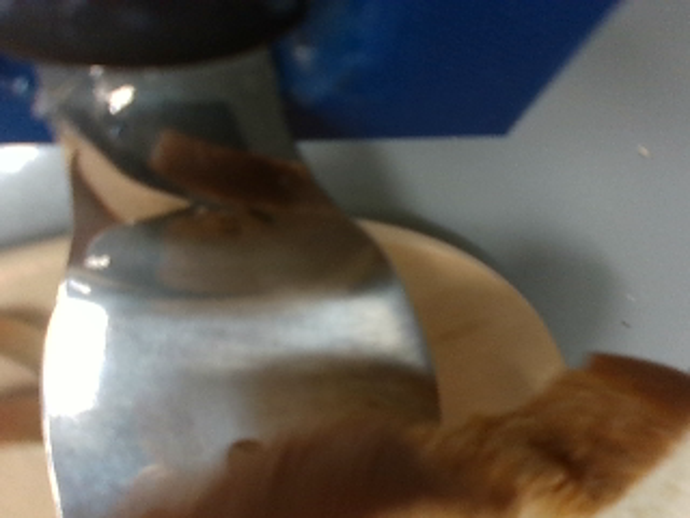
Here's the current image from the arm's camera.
Pixel (654, 195) further away than pixel (102, 460)? Write 1 for yes and 0 for no. Answer: 1
Tell me the distance from the viewpoint to pixel (130, 273). In millimetres, please. Digits only. Answer: 78
How far does the camera sit from pixel (417, 147) (millimetres)? Digits only. Answer: 128
how far pixel (102, 460) from pixel (600, 96)
In millimetres, please. Digits only. Answer: 113
Camera-to-pixel (600, 96) range (millimetres)? Digits only. Answer: 135
Camera distance of pixel (613, 61) (millimetres)? Digits only. Answer: 133
I need to know: is pixel (363, 216) over 50mm from the camera? Write 1 for yes and 0 for no. Answer: 1
